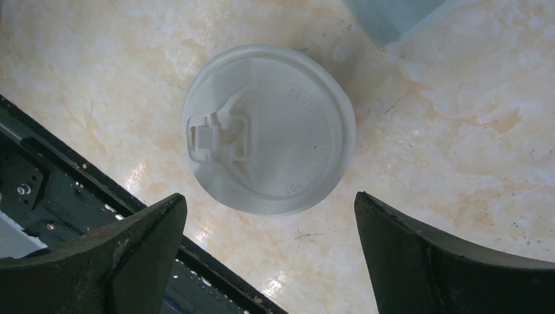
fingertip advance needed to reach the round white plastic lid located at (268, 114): 2.1 cm
